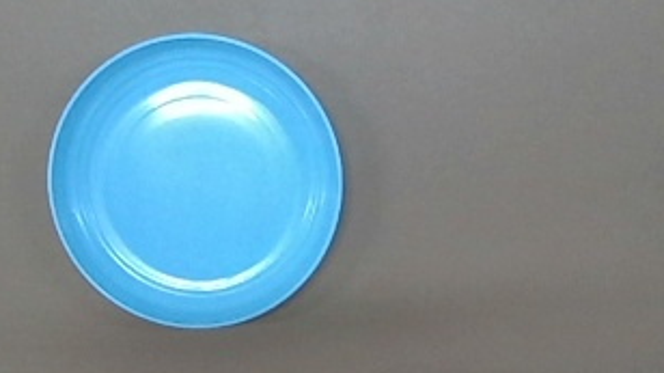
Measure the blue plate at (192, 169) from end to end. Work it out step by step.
Actual size ≈ 19.6 cm
Endpoints: (196, 35), (196, 326)
Size in pixels = 326 - 35 = 291 px
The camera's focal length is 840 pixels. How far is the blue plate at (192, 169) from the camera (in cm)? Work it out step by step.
Distance from the camera = focal length × actual size / size in pixels = 840 × 19.6 / 291 = 56.6 cm
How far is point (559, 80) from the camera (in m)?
0.57
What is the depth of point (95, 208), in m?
0.58
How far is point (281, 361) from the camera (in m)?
0.60
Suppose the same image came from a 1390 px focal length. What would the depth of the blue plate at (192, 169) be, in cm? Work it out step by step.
Distance from the camera = focal length × actual size / size in pixels = 1390 × 19.6 / 291 = 93.6 cm
